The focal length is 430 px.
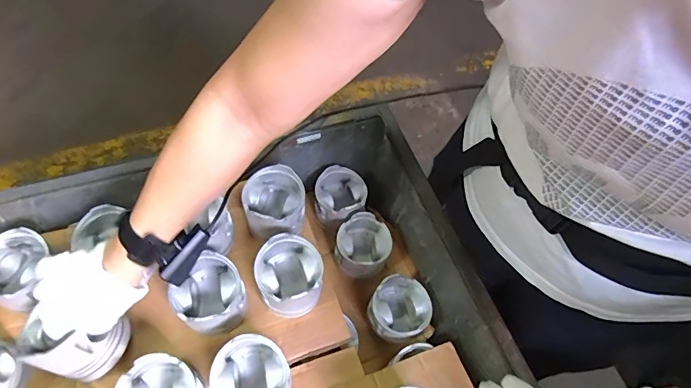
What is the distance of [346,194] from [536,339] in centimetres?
39.1

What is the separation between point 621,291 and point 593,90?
9.69 inches

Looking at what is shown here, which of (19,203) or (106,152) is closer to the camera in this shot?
(19,203)

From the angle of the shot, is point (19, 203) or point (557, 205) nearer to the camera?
point (557, 205)

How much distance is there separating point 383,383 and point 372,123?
400 mm

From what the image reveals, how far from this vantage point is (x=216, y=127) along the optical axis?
383mm

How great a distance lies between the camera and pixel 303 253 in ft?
1.964

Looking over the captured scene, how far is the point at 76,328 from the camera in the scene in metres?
0.481

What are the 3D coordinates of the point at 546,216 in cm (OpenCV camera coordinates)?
(18.5, 2.1, 39.5)

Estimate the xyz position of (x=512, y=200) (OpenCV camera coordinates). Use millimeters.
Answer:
(166, 7, 428)

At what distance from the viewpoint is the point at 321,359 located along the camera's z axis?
0.593m

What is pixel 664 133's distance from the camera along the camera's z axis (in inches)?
8.55

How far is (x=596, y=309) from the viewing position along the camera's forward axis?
0.432 metres

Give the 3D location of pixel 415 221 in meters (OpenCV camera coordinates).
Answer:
(0.112, 0.043, 0.683)

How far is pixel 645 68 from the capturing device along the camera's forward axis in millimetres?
204

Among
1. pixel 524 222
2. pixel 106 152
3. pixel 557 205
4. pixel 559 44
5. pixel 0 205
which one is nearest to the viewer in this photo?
pixel 559 44

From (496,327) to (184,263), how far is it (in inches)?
15.63

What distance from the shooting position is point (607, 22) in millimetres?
198

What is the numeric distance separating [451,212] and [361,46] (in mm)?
334

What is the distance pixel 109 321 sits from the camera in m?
0.480

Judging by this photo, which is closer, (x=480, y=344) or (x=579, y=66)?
(x=579, y=66)

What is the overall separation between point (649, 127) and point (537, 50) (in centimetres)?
7.0

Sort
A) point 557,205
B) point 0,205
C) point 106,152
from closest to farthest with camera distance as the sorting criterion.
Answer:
1. point 557,205
2. point 0,205
3. point 106,152
